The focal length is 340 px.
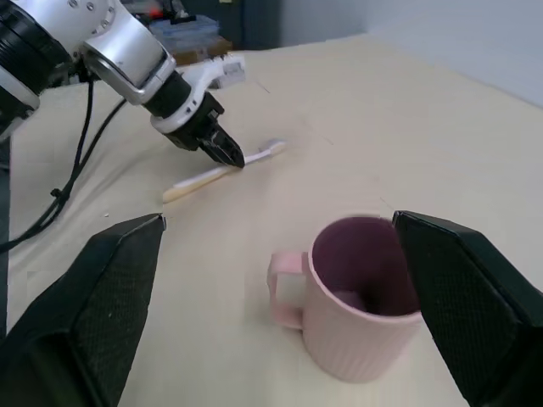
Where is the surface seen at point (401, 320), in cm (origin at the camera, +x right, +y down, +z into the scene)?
(6.8, 6.0, 16.9)

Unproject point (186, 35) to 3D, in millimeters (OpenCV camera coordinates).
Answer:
(-245, -510, 1006)

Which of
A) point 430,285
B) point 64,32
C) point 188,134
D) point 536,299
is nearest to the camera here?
point 536,299

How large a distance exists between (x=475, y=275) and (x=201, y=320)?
244 mm

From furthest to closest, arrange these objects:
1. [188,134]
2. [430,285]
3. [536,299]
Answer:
[188,134]
[430,285]
[536,299]

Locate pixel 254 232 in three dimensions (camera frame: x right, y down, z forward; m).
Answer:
(-0.013, 0.031, 0.348)

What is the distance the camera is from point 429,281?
82 mm

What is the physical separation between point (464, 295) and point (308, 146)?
41.7cm

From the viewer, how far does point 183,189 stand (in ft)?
1.29

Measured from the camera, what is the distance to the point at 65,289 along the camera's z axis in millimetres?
61

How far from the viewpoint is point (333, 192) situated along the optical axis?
396mm

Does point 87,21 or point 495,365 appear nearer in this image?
point 495,365

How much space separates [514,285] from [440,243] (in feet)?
0.06

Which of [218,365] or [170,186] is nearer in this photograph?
[218,365]

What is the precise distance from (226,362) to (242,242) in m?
0.12

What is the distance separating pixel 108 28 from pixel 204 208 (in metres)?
0.19

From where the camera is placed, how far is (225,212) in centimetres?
37.1

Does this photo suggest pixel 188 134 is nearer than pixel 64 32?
No

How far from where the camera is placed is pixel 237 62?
1.224ft

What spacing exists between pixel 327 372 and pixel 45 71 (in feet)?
0.99

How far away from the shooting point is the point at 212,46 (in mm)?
1013

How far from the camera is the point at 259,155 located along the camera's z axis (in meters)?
0.44

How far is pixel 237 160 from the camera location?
403mm
